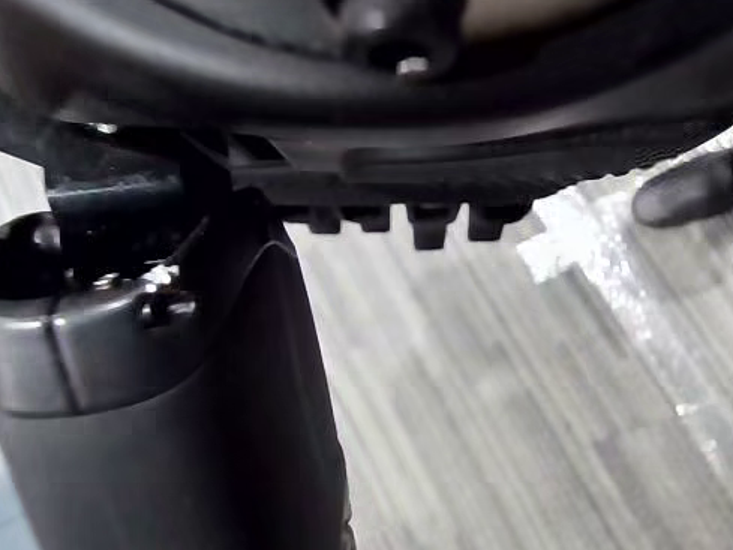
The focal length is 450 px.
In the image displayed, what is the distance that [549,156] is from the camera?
0.212 ft

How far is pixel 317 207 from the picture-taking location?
77 mm

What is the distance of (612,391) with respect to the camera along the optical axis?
61.8 cm

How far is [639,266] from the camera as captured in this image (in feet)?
1.898

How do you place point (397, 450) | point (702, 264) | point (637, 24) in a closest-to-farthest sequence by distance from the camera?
point (637, 24), point (702, 264), point (397, 450)

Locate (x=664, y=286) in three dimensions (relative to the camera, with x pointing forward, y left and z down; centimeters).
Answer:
(57.2, -37.2, 1.5)

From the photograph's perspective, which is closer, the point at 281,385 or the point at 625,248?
the point at 281,385

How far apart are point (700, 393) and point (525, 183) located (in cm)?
66.0

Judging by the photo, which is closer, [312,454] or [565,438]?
[312,454]

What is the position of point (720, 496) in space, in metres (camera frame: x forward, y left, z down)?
(0.591, -0.458, 0.288)

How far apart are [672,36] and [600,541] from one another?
802 millimetres

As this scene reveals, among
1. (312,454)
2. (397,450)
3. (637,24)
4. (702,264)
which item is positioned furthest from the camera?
(397,450)

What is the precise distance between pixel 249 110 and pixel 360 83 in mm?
13

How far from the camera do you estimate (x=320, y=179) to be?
67 millimetres

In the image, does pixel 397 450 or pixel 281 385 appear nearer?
pixel 281 385

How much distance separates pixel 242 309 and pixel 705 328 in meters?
0.666

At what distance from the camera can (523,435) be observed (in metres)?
0.680

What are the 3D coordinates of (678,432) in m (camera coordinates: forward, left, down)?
(0.596, -0.405, 0.205)

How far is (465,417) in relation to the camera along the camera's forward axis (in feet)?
2.350

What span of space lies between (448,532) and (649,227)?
583 mm

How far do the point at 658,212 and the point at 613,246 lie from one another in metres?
0.068

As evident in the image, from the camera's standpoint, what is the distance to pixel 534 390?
2.165 ft

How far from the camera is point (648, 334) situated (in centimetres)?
58.8
